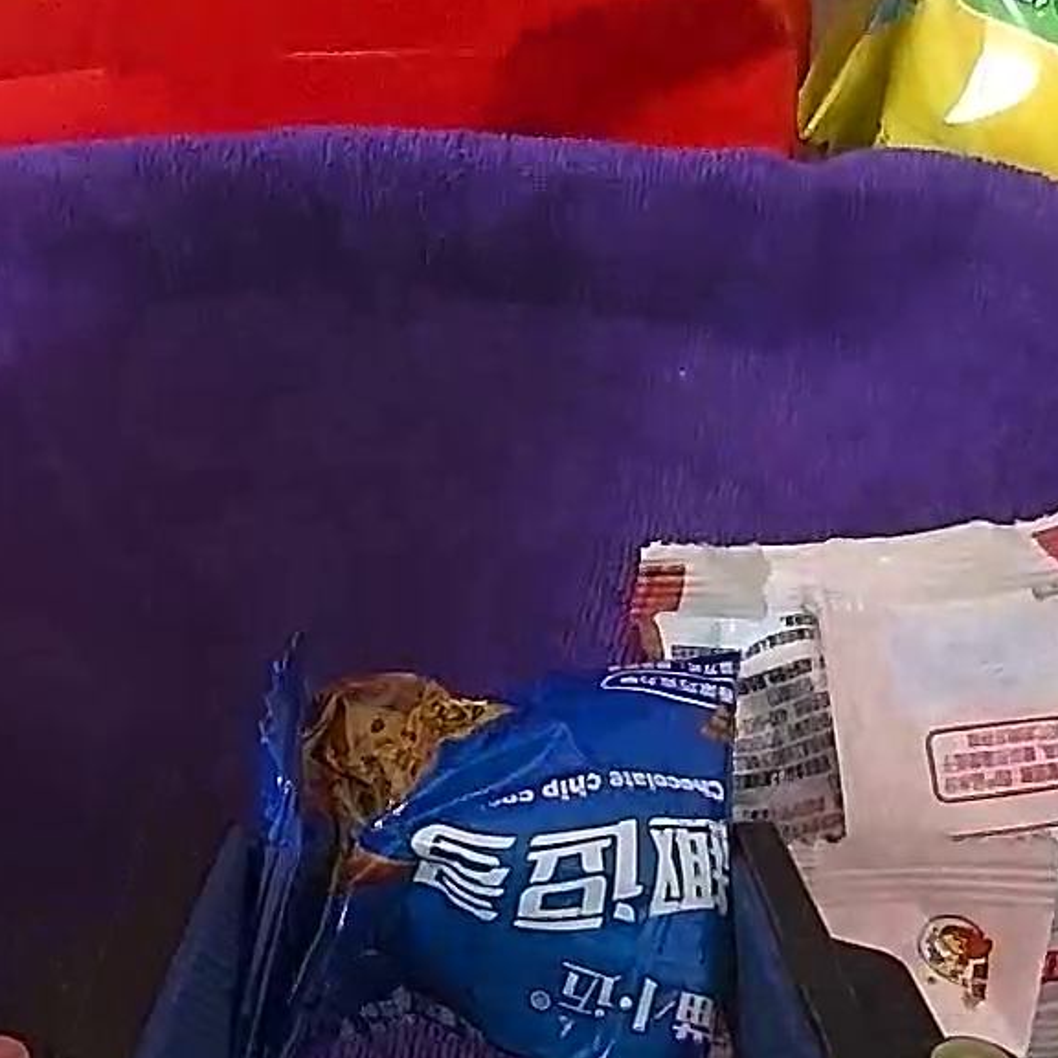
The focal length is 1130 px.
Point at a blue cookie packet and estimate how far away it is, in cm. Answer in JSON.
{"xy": [526, 864], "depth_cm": 10.5}
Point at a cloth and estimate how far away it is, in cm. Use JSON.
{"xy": [168, 408], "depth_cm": 19.9}
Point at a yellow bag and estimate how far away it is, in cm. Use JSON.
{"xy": [1035, 33], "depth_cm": 16.4}
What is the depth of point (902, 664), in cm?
13.8
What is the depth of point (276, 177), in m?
0.189
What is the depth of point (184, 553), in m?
0.183
